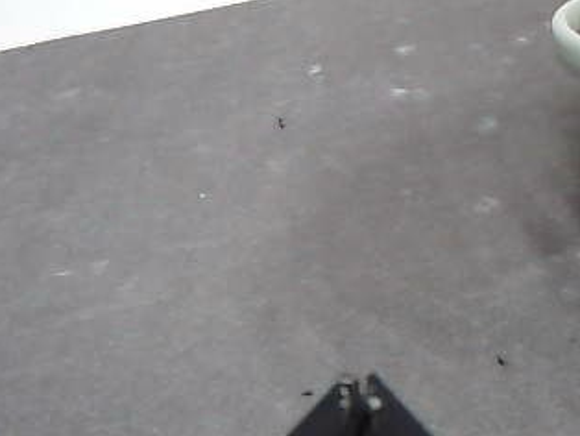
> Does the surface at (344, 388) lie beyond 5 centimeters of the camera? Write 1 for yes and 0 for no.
1
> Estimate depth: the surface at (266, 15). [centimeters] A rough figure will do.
Roughly 71 centimeters.
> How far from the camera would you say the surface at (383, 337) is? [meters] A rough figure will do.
That's 0.33 meters.
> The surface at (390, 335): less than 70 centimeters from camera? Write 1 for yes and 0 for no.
1
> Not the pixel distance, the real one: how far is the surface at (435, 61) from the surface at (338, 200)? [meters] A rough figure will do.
Estimated: 0.18 meters.
